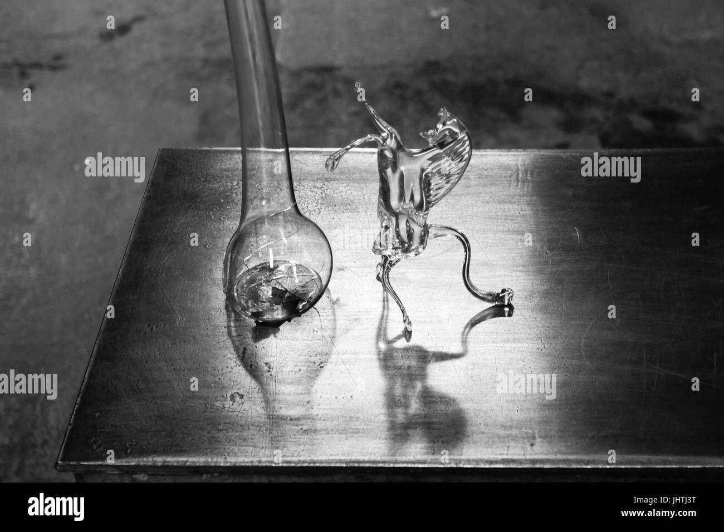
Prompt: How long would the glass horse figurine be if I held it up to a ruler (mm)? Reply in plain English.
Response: Measured along its longest side, the glass horse figurine is about 190 mm.

